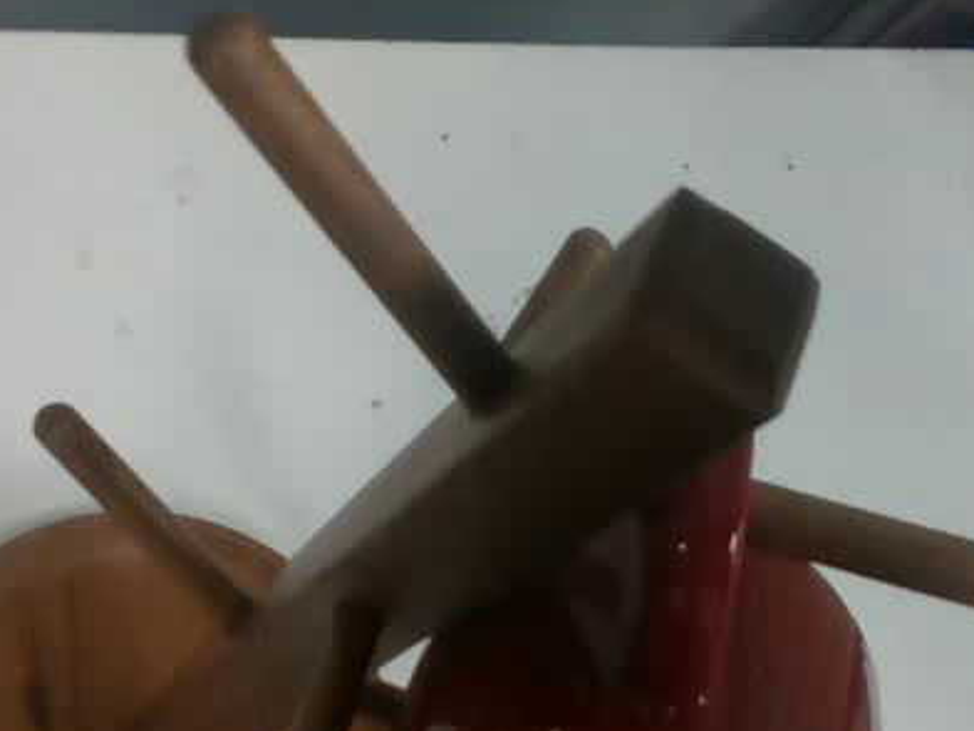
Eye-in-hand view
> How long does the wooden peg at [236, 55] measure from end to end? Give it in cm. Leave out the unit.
6.3
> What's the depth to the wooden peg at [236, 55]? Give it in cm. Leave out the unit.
17.0
